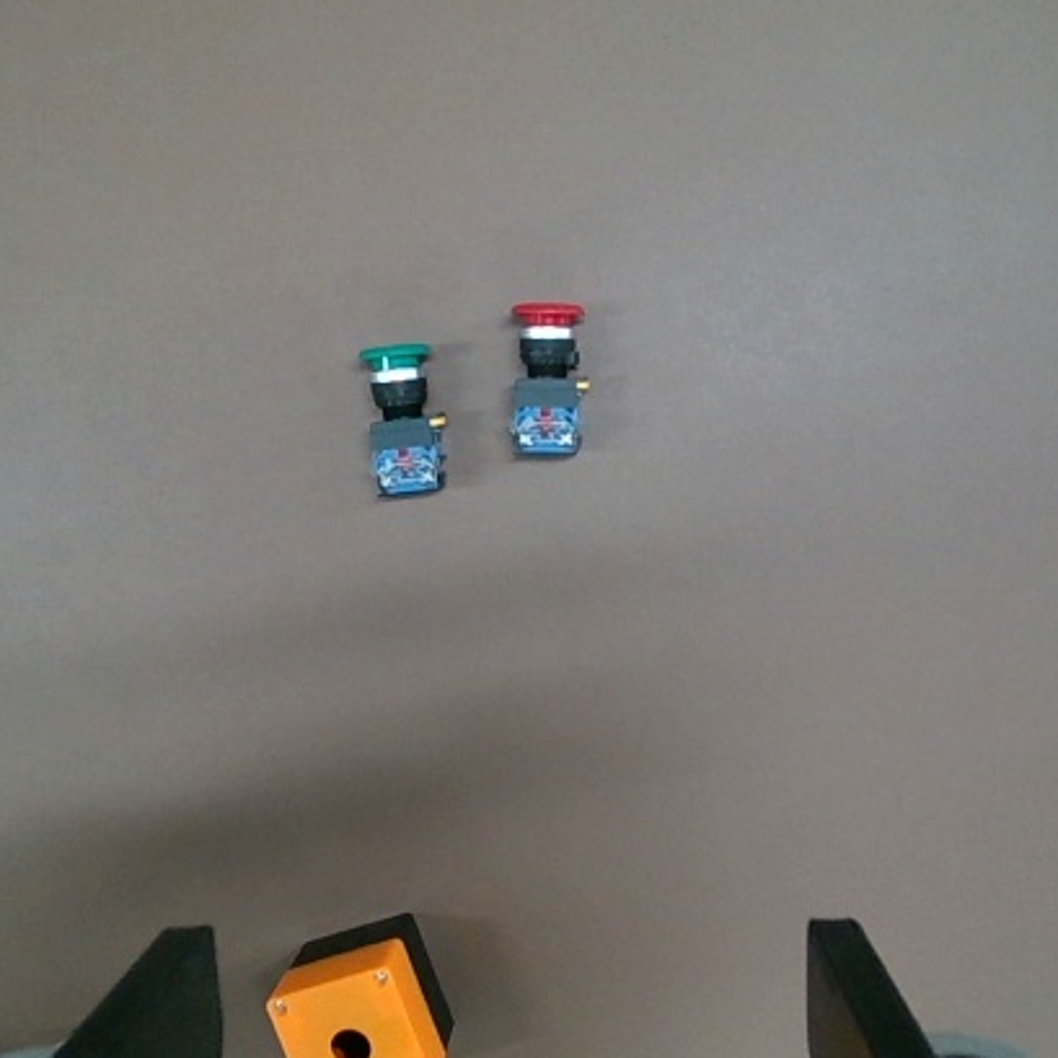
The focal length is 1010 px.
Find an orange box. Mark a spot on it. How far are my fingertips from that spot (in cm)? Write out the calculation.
Where the fingertips would meet: at (514, 940), depth ≈ 16.4 cm
Orange box: at (358, 1010), depth ≈ 53.2 cm
Ahead = object depth - fingertip depth = 53.2 - 16.4 = 36.8 cm
Right of the fingertips ≈ -10.8 cm
Down from the fingertips ≈ 17.2 cm
Distance = √(ahead² + right² + down²) = √(36.8² + (-10.8)² + 17.2²) = 42.0 cm
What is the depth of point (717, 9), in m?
0.513
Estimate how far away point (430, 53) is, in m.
0.523
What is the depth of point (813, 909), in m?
0.579
